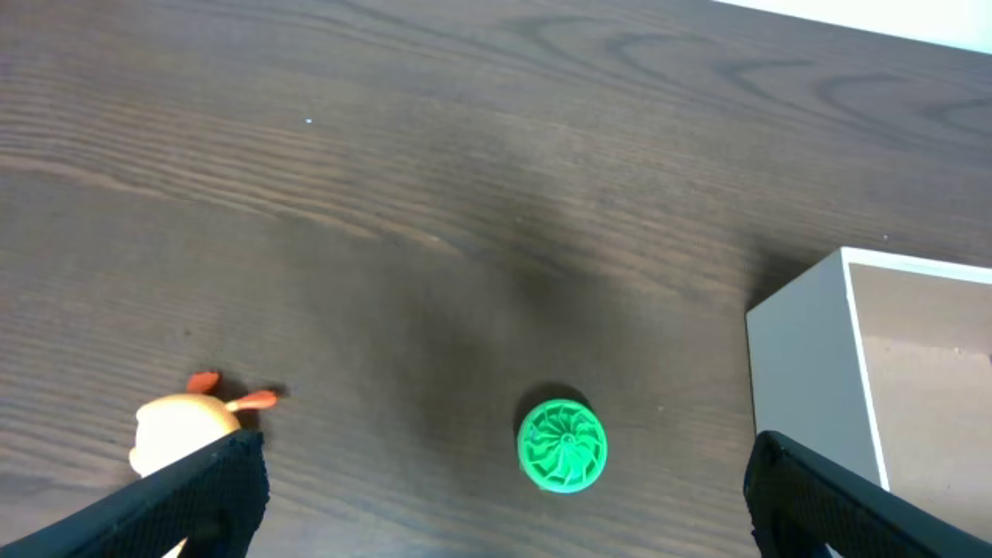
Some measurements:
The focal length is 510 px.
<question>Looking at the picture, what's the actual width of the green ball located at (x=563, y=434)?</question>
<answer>5.1cm.</answer>
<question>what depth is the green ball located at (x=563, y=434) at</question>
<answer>28.8cm.</answer>
